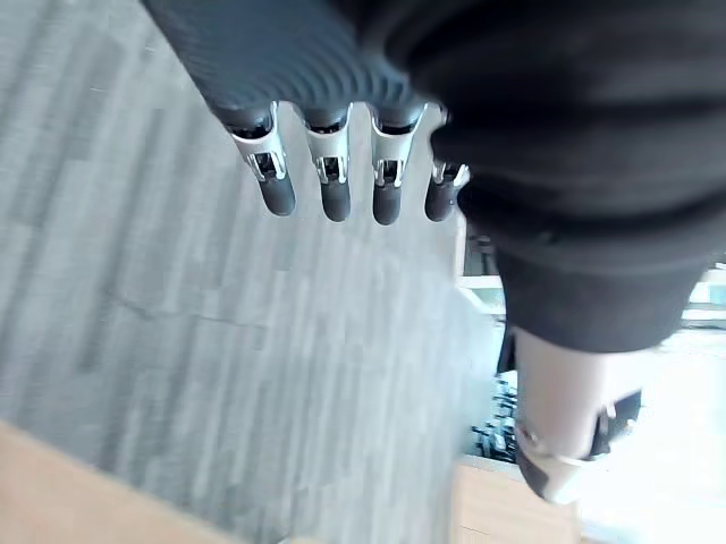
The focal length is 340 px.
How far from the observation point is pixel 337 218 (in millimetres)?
174

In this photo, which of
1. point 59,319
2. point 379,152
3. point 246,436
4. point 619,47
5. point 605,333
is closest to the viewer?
point 619,47

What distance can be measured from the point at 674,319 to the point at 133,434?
82.6cm

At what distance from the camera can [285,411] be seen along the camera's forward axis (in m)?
1.026

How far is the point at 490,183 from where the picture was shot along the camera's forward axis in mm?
74

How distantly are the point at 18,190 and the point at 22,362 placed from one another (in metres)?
0.258

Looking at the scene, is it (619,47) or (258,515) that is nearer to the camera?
(619,47)

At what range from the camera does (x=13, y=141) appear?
1.666 feet

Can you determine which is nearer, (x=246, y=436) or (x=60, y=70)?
(x=60, y=70)

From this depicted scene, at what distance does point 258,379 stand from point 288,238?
40.9 centimetres

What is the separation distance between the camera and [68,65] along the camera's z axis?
568 millimetres

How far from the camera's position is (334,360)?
1247 millimetres

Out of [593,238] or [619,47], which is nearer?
[619,47]

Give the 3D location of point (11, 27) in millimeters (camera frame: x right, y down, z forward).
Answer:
(-541, -384, 497)

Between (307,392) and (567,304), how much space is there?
3.672 ft

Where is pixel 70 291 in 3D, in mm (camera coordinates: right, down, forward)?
(-499, 14, 570)

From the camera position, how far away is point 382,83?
0.231ft

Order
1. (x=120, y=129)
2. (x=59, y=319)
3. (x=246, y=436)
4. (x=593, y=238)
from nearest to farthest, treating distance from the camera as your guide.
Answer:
(x=593, y=238) < (x=59, y=319) < (x=120, y=129) < (x=246, y=436)

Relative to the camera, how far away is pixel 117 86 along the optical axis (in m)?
0.635

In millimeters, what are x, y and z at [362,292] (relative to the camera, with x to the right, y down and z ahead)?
(-41, 41, 1423)

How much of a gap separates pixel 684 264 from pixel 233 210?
0.904m

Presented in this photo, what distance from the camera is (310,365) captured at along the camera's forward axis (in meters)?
1.125

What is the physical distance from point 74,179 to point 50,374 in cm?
32.0
